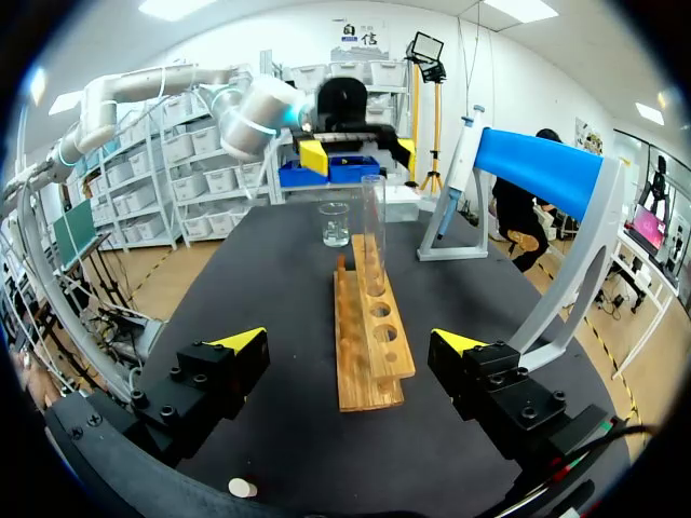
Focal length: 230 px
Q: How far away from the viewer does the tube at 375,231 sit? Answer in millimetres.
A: 204 mm
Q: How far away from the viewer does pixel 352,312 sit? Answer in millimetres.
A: 315 mm
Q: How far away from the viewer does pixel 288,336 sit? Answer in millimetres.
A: 295 mm
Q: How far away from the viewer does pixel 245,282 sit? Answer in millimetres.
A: 402 mm
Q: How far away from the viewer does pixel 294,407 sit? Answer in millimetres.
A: 204 mm
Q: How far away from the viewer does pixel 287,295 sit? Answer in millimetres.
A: 370 mm
